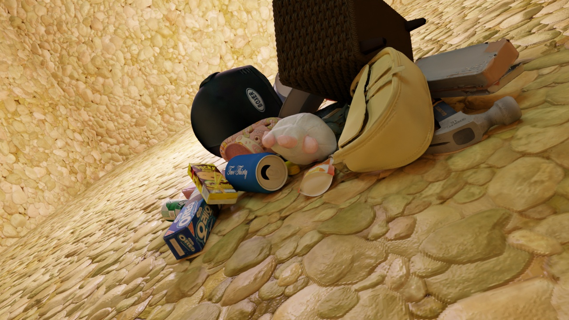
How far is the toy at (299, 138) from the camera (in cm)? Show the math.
Opposite edges: (262, 140), (336, 139)
Actual size ≈ 14.1 cm
Apparent size = √((336 - 262)² + (140 - 139)²) = 74 px
Focal length ≈ 410 px
Distance from the camera = focal length · actual size / apparent size = 410 · 14.1 / 74 = 78.1 cm
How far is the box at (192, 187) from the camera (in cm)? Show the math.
Opposite edges: (184, 195), (223, 169)
Actual size ≈ 11.9 cm
Apparent size = √((223 - 184)² + (195 - 169)²) = 47 px
Distance from the camera = focal length · actual size / apparent size = 410 · 11.9 / 47 = 103.8 cm
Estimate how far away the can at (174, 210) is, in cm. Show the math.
Opposite edges: (180, 199), (165, 220)
Actual size ≈ 5.9 cm
Apparent size = √((180 - 165)² + (220 - 199)²) = 26 px
Distance from the camera = focal length · actual size / apparent size = 410 · 5.9 / 26 = 93.0 cm
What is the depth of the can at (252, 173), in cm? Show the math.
Opposite edges: (224, 173), (288, 173)
Actual size ≈ 13.0 cm
Apparent size = 288 - 224 = 64 px
Distance from the camera = focal length · actual size / apparent size = 410 · 13.0 / 64 = 83.3 cm
